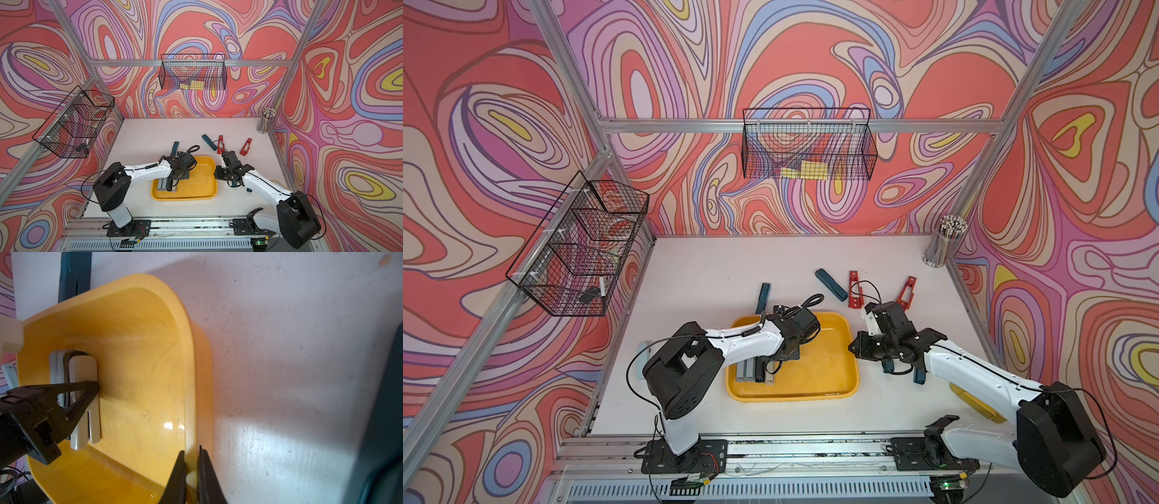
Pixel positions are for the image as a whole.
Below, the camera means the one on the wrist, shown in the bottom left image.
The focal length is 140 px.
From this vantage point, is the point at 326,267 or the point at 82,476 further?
the point at 82,476

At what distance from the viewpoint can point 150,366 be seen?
6.83 inches

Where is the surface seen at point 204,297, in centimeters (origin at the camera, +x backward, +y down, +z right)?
(-14.6, -7.8, 0.8)

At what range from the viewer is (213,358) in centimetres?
14.6

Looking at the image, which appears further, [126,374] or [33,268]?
[33,268]

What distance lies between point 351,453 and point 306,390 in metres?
0.051

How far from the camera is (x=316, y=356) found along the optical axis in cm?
10.9

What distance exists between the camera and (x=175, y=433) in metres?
0.167

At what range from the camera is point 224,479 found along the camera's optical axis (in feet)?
0.501

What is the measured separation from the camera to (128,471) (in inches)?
8.43

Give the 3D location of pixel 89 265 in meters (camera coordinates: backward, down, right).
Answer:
(-0.236, -0.177, -0.180)

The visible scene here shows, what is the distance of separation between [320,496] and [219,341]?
149 mm

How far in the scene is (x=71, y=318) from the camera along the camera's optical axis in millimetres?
158

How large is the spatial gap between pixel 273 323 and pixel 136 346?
0.509ft

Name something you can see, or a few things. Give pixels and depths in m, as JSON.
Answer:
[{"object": "yellow storage box", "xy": [189, 361], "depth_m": 0.079}]

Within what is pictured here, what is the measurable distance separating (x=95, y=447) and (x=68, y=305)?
224 millimetres

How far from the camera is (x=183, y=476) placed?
69mm

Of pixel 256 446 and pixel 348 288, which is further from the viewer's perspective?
pixel 256 446
